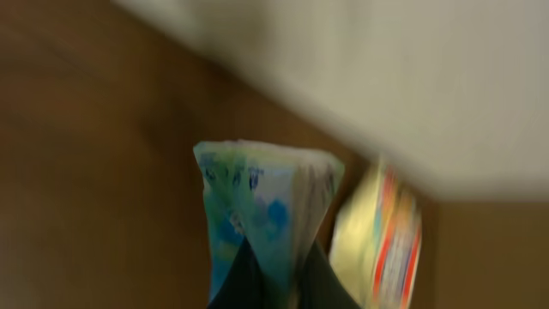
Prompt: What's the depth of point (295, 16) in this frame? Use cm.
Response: 24.6

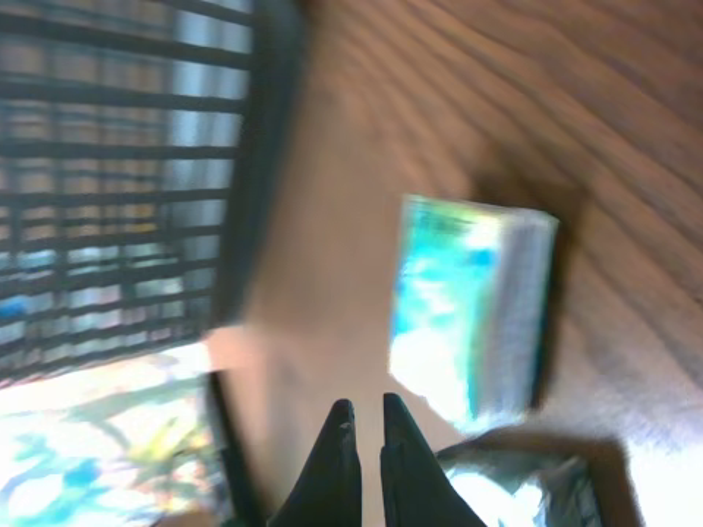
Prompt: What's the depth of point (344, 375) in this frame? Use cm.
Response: 29.7

